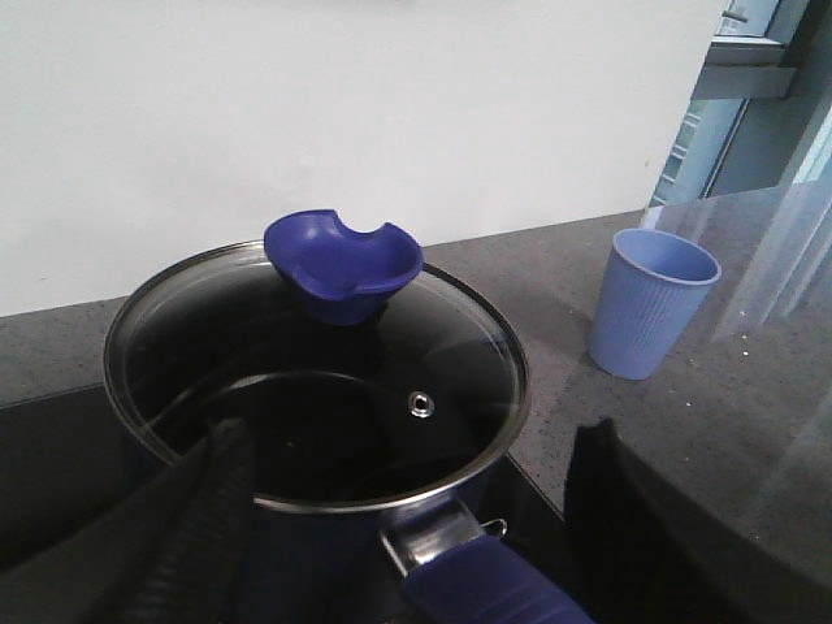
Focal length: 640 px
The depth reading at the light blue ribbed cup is 488 mm.
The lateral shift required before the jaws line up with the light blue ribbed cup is 183 mm to the right.
